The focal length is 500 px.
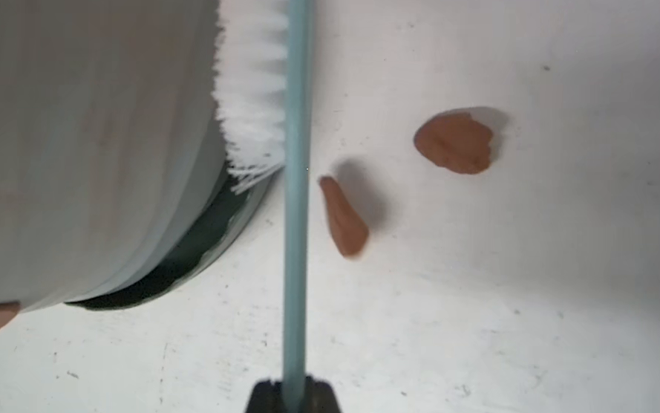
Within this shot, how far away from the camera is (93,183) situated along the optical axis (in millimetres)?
149

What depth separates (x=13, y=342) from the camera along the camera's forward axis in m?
0.304

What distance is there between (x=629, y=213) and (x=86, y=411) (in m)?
0.270

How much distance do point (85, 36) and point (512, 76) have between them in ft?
0.470

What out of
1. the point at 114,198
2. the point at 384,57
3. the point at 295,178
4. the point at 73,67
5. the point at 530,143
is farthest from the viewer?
the point at 384,57

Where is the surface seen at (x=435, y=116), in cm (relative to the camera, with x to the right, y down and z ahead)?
(3.9, -3.3, 19.3)

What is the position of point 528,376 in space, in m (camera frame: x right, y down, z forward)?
(0.064, 0.050, 0.184)

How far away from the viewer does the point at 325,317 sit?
0.214 meters

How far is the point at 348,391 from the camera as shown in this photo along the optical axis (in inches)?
8.29

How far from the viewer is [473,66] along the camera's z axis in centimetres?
18.7

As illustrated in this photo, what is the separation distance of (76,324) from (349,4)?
0.721ft

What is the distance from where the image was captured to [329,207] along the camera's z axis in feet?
0.675

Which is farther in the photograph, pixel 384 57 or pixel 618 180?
pixel 384 57

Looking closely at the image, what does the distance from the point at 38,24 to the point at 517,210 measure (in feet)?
0.524

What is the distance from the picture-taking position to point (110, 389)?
26.9 cm

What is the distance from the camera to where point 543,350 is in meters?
0.182

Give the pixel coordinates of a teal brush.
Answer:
(298,68)
